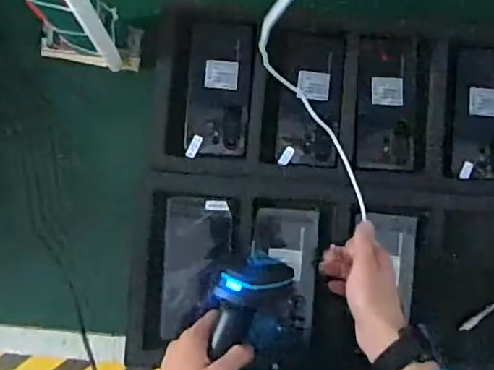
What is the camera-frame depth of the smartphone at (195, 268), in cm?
66.5
